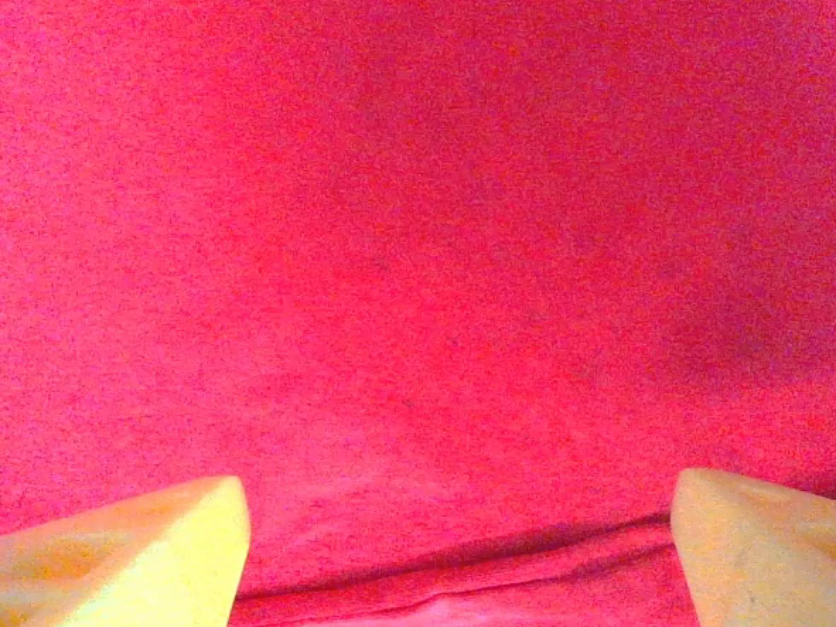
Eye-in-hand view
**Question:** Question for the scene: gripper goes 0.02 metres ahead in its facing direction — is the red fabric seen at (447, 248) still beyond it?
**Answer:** yep

